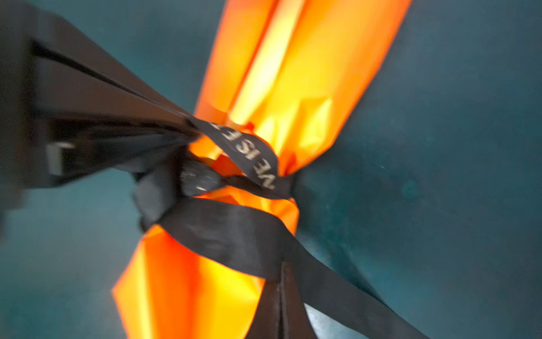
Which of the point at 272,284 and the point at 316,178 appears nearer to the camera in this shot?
the point at 272,284

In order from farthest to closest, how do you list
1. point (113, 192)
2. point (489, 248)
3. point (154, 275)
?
point (113, 192), point (489, 248), point (154, 275)

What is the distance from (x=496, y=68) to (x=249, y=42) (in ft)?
0.67

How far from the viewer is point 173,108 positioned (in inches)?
4.59

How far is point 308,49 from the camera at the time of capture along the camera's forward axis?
12.5 cm

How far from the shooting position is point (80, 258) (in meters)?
0.20

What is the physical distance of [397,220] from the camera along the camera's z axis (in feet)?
0.51

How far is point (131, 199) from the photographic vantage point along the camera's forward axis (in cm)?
20.3

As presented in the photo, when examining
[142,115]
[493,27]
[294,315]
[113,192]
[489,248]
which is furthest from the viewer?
[113,192]

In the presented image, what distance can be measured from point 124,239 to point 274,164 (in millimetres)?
186

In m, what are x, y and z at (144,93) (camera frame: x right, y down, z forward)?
(-0.066, -0.034, 0.096)

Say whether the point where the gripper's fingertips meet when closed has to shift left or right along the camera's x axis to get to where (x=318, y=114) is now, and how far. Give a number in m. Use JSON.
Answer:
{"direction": "right", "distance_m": 0.030}

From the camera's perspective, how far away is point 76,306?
0.648ft

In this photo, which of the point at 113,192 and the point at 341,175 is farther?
the point at 113,192

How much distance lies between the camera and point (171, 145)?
0.402 ft

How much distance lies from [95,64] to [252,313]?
14.5cm

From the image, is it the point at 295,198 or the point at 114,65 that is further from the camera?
the point at 295,198

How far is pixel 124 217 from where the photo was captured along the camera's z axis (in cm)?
20.1

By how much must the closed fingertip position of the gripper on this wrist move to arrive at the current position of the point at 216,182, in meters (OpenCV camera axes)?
(-0.038, -0.040, 0.033)

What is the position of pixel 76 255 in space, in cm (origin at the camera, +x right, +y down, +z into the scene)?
(-21.7, 9.2, 20.6)

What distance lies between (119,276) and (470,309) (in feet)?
1.00

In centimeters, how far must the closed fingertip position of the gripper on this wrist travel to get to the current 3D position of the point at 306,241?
7.7

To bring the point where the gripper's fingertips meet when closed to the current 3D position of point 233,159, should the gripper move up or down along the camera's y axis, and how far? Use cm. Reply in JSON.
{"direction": "up", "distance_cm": 5.4}

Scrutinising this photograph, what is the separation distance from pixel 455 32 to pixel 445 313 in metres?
0.22

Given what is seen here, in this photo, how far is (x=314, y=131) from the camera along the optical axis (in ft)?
0.42

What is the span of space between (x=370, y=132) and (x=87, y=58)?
0.18 metres

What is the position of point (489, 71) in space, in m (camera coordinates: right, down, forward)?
(0.178, -0.073, 0.157)
